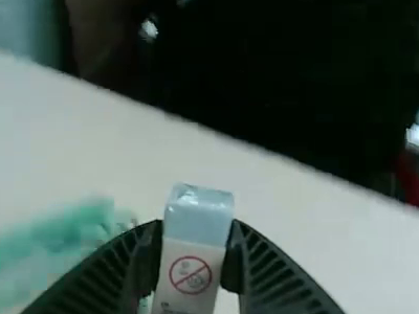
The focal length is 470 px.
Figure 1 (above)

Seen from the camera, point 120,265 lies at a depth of 0.12 metres.
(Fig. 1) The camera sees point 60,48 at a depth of 1.43 metres.
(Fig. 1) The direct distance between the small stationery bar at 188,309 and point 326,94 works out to 0.63 metres.
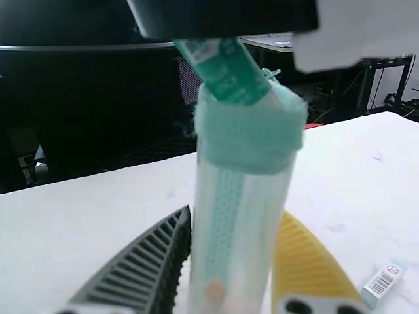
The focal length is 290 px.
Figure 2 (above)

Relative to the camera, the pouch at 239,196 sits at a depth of 0.08 metres.
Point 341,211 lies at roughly 0.40 metres from the camera.
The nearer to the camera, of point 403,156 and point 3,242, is point 3,242.
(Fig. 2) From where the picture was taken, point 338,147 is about 0.58 metres away.
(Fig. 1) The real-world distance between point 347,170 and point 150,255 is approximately 0.75 metres.
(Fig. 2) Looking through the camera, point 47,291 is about 0.31 metres away.
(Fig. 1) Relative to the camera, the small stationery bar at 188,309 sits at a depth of 0.13 metres.
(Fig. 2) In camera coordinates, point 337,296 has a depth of 0.08 metres.
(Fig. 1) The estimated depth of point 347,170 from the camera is 0.84 metres.
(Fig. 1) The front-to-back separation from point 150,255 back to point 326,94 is 0.60 metres.
